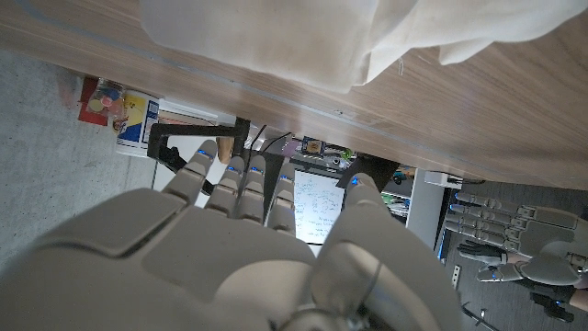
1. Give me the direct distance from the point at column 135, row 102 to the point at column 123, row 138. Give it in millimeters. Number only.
116
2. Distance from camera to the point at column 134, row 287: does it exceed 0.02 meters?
yes
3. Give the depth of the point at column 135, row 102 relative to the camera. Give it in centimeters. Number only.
67.7
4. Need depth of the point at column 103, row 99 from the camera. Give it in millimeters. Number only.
623
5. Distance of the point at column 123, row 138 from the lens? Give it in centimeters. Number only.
66.9
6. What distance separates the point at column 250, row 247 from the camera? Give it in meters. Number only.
0.069
